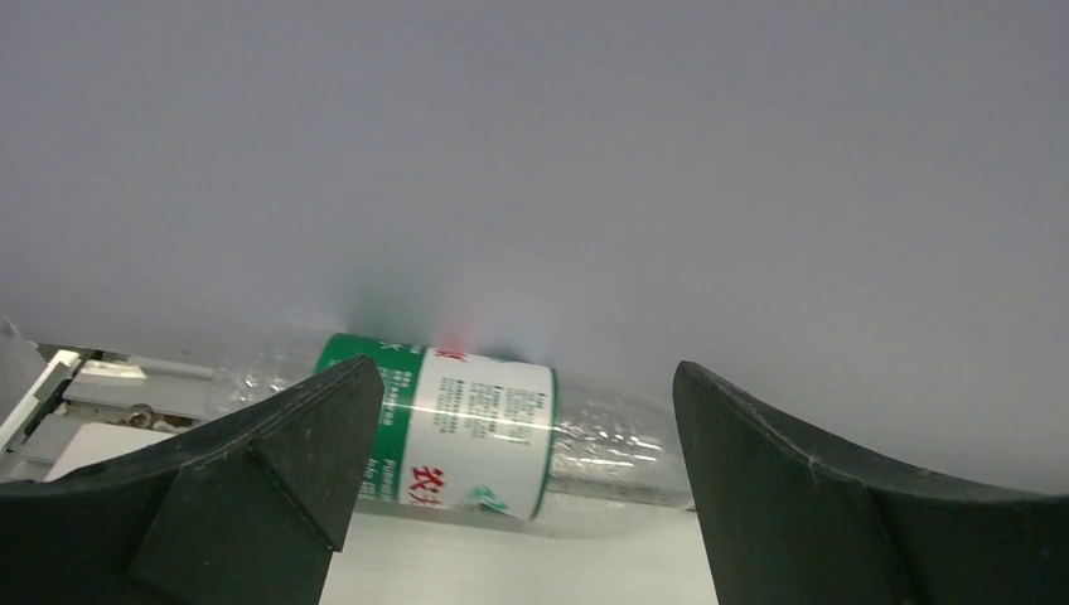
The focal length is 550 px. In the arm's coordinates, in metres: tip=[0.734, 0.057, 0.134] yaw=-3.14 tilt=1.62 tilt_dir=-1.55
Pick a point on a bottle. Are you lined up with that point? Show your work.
Bottle: at (513, 441)
Going straight down, the gripper lands at: (493, 476)
Error right in the image ≈ 0.006 m
Error up in the image ≈ 0.010 m
Image right, in the arm's axes = (cos(yaw), sin(yaw)) = (cos(-3.14), sin(-3.14)) = (-1.000, -0.002)
Image up, in the arm's axes = (-sin(yaw), cos(yaw)) = (0.002, -1.000)
Move = error right × image right + error up × image up = 0.006 × (-1.000, -0.002) + 0.010 × (0.002, -1.000) = (-0.006, -0.010) m
New position = tip + move = (0.734, 0.057) + (-0.006, -0.010) = (0.728, 0.047) m
Length of the move = √((-0.006)² + (-0.010)²) = 0.012 m
Lined up (within 0.02 m)? 0.012 < 0.02, so yes
